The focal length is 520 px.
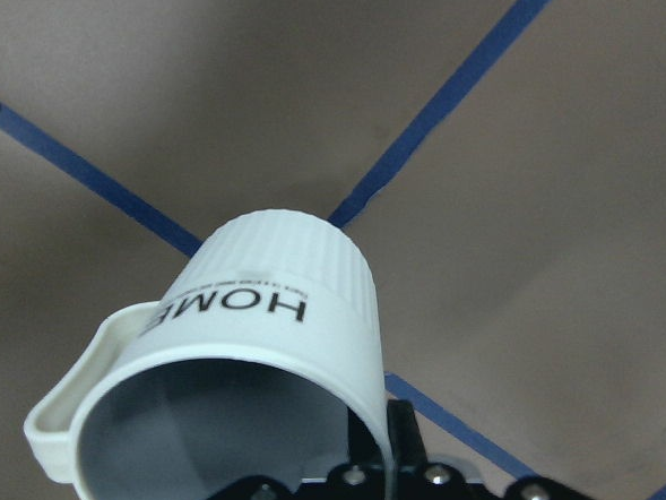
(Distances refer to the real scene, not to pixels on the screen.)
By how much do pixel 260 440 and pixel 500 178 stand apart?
14.3 centimetres

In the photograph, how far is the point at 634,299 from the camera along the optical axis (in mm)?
244

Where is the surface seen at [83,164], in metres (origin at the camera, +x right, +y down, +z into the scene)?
(-0.105, -0.036, 0.221)

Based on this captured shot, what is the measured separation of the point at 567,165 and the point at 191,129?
0.516 ft

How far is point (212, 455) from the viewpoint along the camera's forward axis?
18.1 centimetres

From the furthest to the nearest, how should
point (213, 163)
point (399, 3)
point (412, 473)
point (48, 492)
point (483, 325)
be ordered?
1. point (48, 492)
2. point (483, 325)
3. point (213, 163)
4. point (399, 3)
5. point (412, 473)

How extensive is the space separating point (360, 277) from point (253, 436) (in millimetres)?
71

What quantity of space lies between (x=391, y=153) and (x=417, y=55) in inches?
1.54

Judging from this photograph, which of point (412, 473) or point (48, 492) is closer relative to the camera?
point (412, 473)

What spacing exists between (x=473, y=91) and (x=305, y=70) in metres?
0.067

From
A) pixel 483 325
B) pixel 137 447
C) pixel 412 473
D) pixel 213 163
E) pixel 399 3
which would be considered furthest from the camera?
pixel 483 325

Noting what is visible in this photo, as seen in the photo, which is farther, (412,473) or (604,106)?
(604,106)

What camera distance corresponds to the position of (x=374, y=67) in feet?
0.675

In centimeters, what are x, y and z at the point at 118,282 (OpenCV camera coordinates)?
(-9.9, 1.5, 24.2)

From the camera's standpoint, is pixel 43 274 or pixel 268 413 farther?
pixel 43 274

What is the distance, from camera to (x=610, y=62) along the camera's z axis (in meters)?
0.204

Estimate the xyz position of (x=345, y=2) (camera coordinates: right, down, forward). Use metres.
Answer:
(0.005, -0.093, 0.197)

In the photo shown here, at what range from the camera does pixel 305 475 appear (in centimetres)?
17.3

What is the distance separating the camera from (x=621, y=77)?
207 mm

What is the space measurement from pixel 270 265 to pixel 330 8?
0.346 feet

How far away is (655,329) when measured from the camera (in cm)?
25.0

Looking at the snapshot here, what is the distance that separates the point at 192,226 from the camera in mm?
231

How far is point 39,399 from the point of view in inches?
10.50
